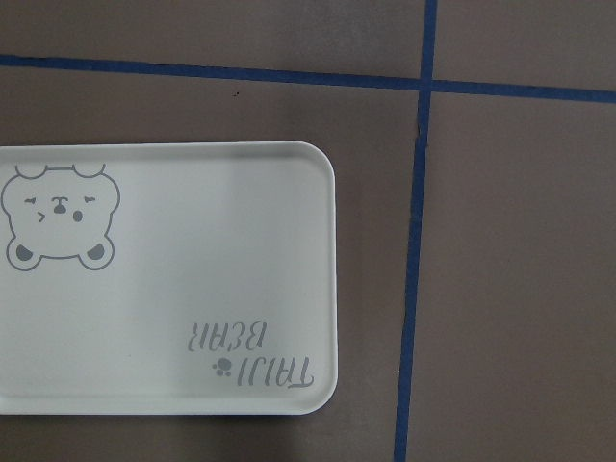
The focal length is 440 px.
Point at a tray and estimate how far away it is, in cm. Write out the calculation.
Location: (167, 269)
Edge pixels: (168, 144), (168, 413)
Size in the image = 413 - 144 = 269 px
Actual size ≈ 22.5 cm
Depth = focal length · actual size / size in the image = 440 · 22.5 / 269 = 36.8 cm
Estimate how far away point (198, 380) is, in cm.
37.4
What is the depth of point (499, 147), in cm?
37.8
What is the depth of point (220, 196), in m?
0.378
